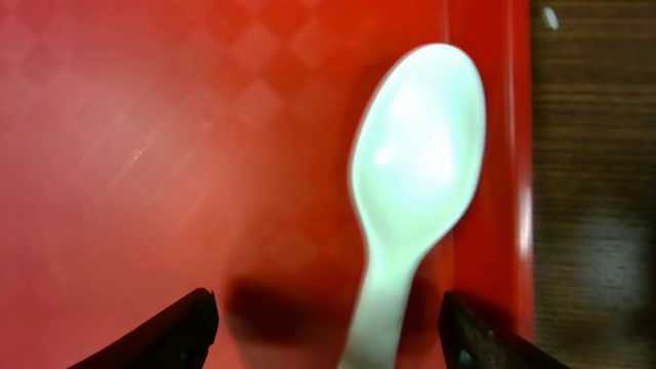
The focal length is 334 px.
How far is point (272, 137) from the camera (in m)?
0.10
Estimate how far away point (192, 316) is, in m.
0.08
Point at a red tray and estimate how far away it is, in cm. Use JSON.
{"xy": [154, 123], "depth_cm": 10.4}
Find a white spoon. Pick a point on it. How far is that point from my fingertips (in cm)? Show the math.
Where the fingertips would meet: at (324, 305), depth ~ 9.5 cm
White spoon: at (415, 184), depth ~ 9.0 cm
Forward = object depth - fingertip depth = 9.0 - 9.5 = -0.5 cm
Right of the fingertips ~ 2.5 cm
Down from the fingertips ~ -3.4 cm
Total distance = sqrt(forward**2 + right**2 + down**2) = sqrt((-0.5)**2 + 2.5**2 + (-3.4)**2) = 4.2 cm
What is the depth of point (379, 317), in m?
0.09
